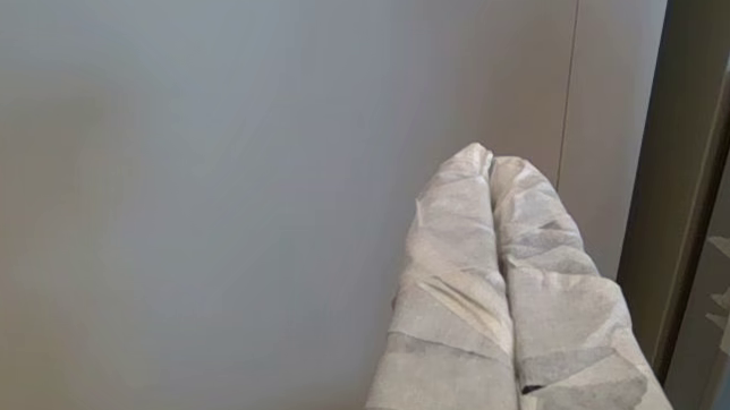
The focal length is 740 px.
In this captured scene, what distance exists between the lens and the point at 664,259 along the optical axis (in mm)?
531

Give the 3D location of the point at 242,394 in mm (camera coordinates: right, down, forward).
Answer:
(-71, 111, 434)

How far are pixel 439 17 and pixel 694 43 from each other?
0.637ft

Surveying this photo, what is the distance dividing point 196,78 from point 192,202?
0.06 metres

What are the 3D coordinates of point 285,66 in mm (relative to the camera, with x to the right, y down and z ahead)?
(-35, -63, 338)

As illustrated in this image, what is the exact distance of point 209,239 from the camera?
1.211 ft

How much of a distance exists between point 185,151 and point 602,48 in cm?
24.2

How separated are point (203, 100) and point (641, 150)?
0.33 metres

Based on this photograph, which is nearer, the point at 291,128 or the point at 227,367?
the point at 291,128

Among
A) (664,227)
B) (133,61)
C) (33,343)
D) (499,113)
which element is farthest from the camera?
(664,227)

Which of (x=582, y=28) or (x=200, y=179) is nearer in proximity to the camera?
(x=200, y=179)

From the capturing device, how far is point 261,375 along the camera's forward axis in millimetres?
433

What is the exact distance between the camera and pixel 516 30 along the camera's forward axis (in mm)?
384

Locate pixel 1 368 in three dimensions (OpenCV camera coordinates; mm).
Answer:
(-169, 77, 355)

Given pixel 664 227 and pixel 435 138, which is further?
pixel 664 227

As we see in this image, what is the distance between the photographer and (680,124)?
18.82 inches

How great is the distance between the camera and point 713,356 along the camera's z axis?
51.5cm

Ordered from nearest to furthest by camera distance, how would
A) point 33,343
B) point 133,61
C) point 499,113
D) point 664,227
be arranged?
point 133,61 → point 33,343 → point 499,113 → point 664,227

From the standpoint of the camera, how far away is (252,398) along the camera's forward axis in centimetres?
43.9

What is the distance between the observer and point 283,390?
1.469ft

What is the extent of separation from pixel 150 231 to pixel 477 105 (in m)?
0.18

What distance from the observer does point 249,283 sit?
0.39 metres

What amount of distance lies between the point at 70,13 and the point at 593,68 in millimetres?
280
